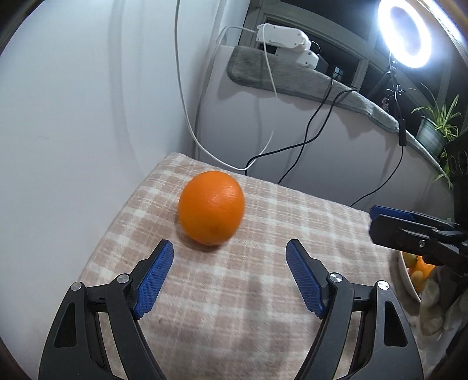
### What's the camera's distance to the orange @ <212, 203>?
14.6 centimetres

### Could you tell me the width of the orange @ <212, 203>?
5.9 centimetres

